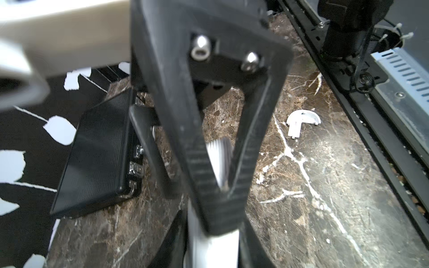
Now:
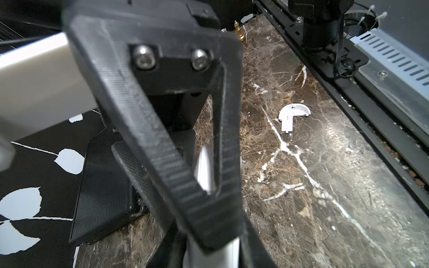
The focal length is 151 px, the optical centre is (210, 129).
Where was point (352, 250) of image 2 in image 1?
[343, 265]
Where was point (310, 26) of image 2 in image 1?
[334, 32]
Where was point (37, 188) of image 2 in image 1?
[22, 153]
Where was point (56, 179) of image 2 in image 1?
[43, 147]
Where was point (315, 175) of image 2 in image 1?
[316, 185]
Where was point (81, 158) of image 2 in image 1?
[73, 129]
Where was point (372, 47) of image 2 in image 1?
[392, 66]
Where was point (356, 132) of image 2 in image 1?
[364, 149]
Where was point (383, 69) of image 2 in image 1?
[401, 90]
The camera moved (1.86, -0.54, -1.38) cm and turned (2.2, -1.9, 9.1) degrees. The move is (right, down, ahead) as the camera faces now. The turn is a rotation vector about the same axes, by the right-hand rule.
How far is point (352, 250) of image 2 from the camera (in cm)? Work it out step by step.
Same point in image 1: (343, 265)
Lens distortion: small, but non-square pixels can throw off triangulation
Estimated depth ~ 19.7 cm
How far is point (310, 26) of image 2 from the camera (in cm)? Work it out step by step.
Same point in image 1: (334, 32)
Lens distortion: small, but non-square pixels can throw off triangulation
Estimated depth ~ 29.3 cm
